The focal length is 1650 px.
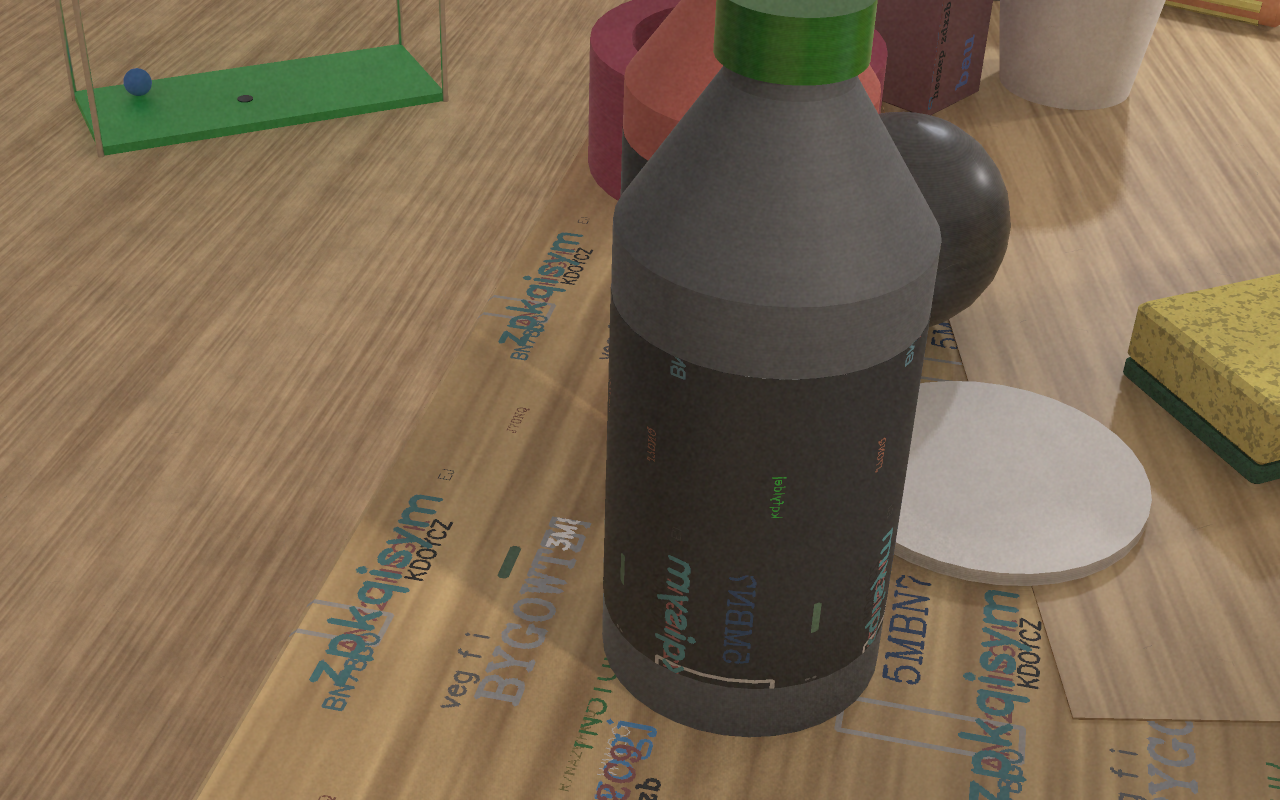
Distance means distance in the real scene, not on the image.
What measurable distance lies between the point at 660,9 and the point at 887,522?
307mm

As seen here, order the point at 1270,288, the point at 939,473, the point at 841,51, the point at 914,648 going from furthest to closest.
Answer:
the point at 1270,288 > the point at 939,473 > the point at 914,648 > the point at 841,51

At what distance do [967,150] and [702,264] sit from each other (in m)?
0.197

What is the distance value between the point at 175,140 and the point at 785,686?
2.106 metres

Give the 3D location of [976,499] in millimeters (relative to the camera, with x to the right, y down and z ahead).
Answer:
(90, 26, 439)

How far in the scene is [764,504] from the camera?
33.4 cm

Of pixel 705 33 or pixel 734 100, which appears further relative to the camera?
pixel 705 33

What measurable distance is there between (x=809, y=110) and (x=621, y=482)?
3.66 inches

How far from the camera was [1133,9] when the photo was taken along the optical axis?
0.632m

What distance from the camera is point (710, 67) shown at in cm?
40.1

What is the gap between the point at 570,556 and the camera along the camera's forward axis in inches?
16.60

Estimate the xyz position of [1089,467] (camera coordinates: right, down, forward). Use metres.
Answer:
(0.123, 0.019, 0.453)

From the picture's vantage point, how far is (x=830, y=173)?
1.010 feet

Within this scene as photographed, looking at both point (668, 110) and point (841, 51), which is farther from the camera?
point (668, 110)

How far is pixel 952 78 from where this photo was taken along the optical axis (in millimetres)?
650

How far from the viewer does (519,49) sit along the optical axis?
2.634 metres

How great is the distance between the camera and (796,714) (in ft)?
1.213
